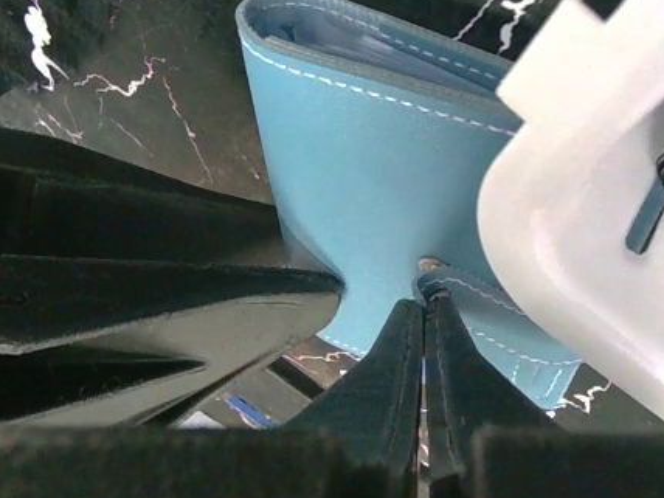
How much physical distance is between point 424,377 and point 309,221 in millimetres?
58

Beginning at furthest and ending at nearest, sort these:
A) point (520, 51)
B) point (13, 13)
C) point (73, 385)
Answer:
point (13, 13) → point (73, 385) → point (520, 51)

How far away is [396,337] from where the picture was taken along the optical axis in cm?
11.5

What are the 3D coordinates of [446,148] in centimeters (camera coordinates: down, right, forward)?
(-1.7, 1.9, 10.9)

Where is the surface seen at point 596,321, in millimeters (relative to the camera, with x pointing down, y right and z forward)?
(10, 35, 86)

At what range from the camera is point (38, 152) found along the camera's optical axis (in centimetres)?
16.6

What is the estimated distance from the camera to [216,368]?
16.6 cm

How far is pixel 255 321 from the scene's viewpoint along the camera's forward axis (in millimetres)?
158

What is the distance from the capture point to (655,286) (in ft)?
0.29

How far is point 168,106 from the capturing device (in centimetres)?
18.7

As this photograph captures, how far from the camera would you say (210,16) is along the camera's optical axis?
0.15 m

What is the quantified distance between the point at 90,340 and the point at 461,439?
0.309ft

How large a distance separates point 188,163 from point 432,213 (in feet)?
0.33

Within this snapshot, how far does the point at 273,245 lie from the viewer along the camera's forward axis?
0.18 meters

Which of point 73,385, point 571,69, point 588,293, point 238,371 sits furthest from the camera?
point 238,371

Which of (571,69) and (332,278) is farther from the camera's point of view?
(332,278)

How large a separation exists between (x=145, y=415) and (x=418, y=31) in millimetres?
107

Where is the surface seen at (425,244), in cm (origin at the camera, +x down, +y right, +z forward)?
(-0.1, 1.9, 13.5)

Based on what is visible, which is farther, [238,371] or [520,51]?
[238,371]

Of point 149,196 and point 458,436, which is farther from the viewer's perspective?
point 149,196

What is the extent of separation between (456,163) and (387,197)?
2.1cm

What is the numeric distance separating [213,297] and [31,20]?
104 millimetres

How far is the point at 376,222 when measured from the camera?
0.14 metres
